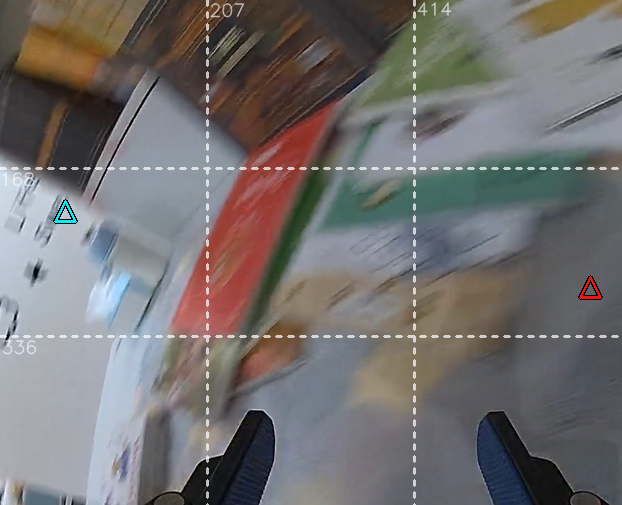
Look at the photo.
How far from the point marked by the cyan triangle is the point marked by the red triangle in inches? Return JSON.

{"value_in": 84.0}

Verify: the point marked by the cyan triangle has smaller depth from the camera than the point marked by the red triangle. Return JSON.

{"value": false}

